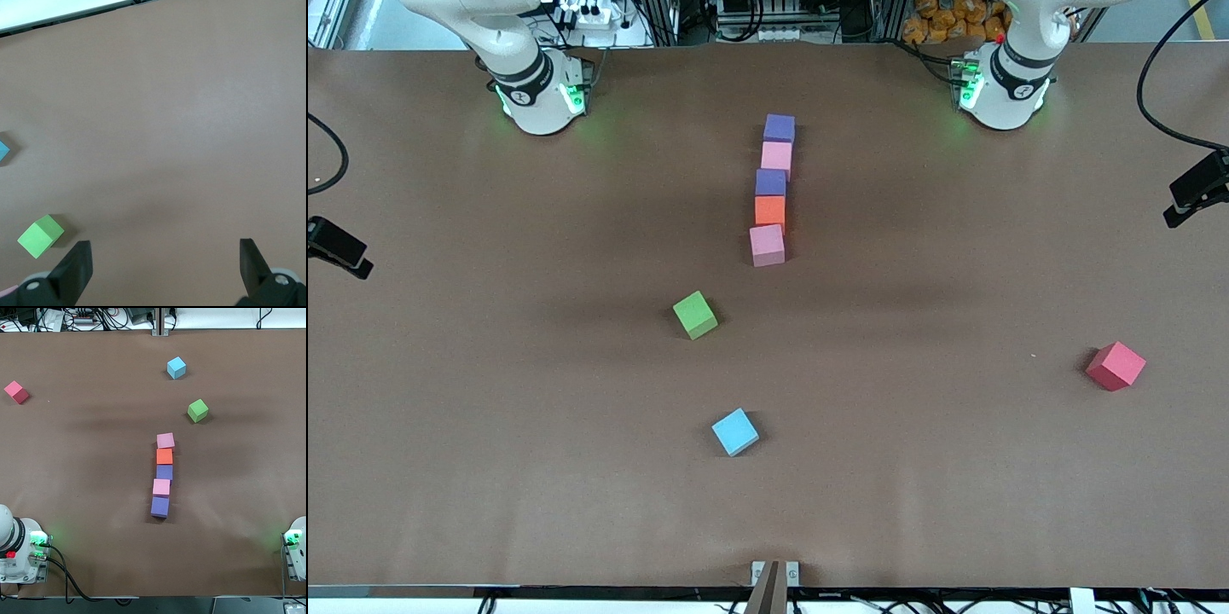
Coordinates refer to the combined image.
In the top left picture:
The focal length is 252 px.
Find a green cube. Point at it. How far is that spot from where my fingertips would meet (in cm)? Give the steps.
Where the fingertips would meet: at (166, 242), depth ≈ 16.4 cm
Green cube: at (39, 236), depth ≈ 56.4 cm
Ahead = object depth - fingertip depth = 56.4 - 16.4 = 40.0 cm
Right of the fingertips ≈ -31.4 cm
Down from the fingertips ≈ 13.3 cm
Distance = √(ahead² + right² + down²) = √(40.0² + (-31.4)² + 13.3²) = 52.6 cm
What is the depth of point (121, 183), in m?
0.615
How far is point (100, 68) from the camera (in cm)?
60.3
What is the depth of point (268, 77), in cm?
59.8
